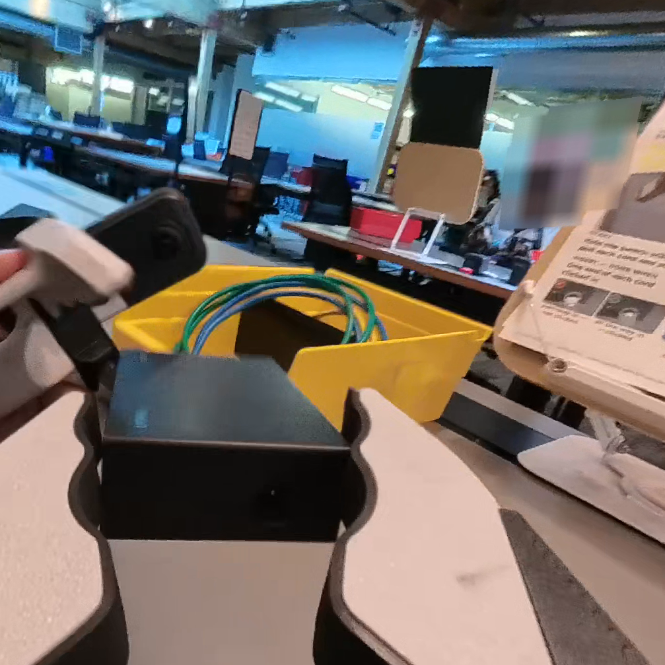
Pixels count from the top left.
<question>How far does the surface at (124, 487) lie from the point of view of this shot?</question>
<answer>The surface at (124, 487) sits about 98 millimeters away.</answer>
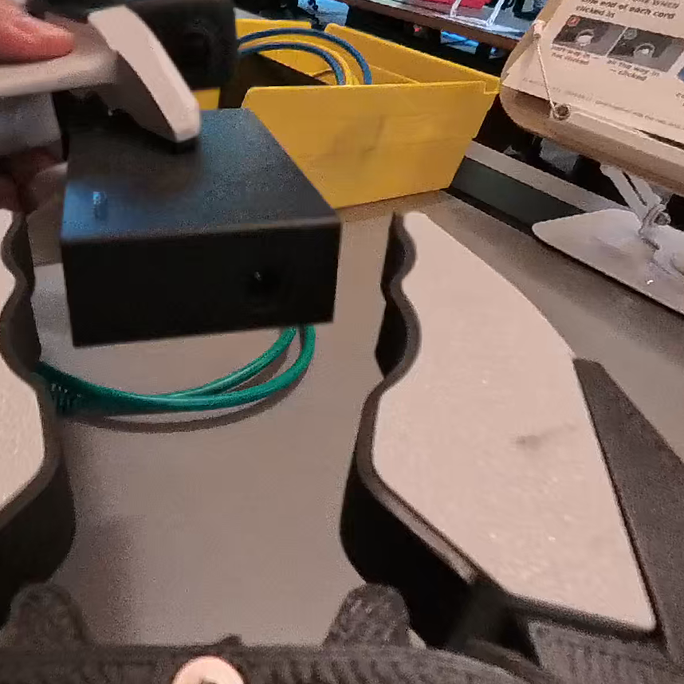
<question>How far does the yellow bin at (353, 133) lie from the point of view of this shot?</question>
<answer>The yellow bin at (353, 133) sits about 451 millimeters away.</answer>
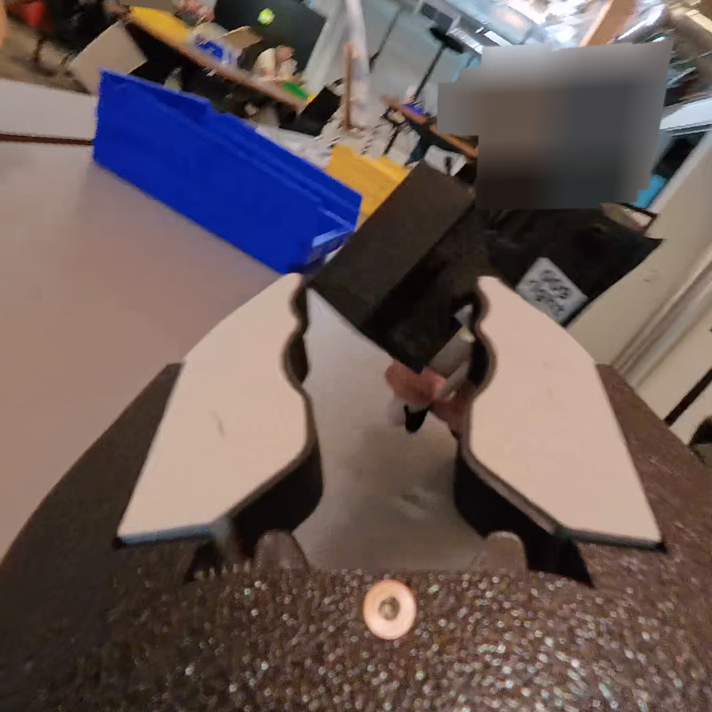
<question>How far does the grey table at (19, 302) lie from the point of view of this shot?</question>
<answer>The grey table at (19, 302) sits about 285 millimeters away.</answer>
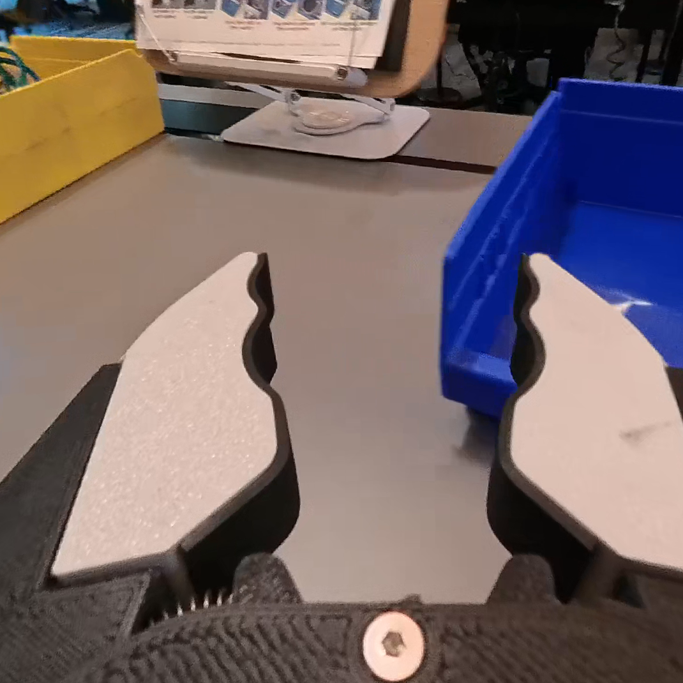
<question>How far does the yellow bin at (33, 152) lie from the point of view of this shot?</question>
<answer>The yellow bin at (33, 152) sits about 501 millimeters away.</answer>
